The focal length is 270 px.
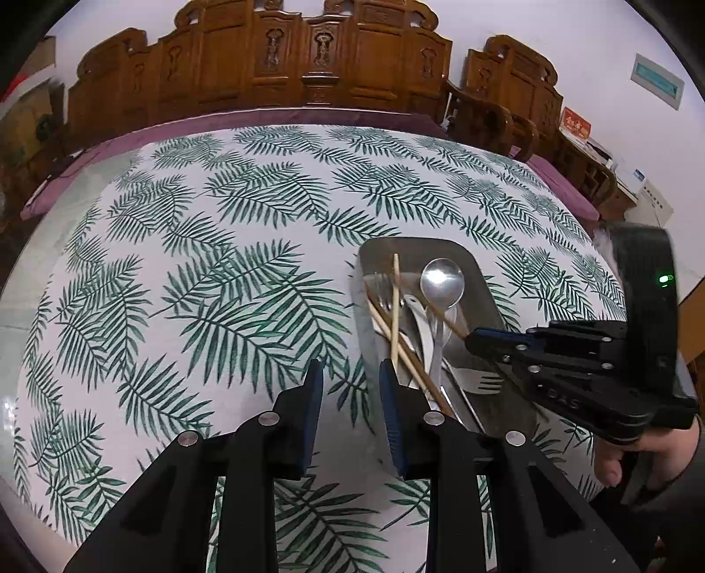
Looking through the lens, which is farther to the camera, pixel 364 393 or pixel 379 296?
pixel 379 296

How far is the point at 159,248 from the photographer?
0.920 feet

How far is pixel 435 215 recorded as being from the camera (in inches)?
14.99

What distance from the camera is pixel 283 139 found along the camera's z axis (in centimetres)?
48.1

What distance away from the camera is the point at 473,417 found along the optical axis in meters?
0.210

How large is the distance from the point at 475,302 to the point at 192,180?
0.462m

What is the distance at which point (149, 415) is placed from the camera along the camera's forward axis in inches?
6.86

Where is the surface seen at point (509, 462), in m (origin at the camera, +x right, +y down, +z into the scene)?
(0.047, 0.048, 0.060)

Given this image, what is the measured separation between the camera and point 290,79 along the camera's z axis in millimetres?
876

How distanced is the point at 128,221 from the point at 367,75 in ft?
3.766

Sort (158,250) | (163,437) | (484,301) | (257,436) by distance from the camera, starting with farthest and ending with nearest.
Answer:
1. (158,250)
2. (484,301)
3. (163,437)
4. (257,436)

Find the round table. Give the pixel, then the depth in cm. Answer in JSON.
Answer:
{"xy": [198, 287], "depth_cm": 25.6}

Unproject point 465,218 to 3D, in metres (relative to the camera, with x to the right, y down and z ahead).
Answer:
(0.181, -0.129, 0.390)

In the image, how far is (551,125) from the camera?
3.391ft

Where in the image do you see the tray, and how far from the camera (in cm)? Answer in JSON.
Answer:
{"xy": [484, 300], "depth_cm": 24.0}

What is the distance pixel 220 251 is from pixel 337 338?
17.4 cm

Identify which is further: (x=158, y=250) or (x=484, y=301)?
(x=158, y=250)

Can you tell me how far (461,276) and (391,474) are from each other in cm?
19.1

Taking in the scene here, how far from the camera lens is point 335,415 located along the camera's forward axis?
0.678ft
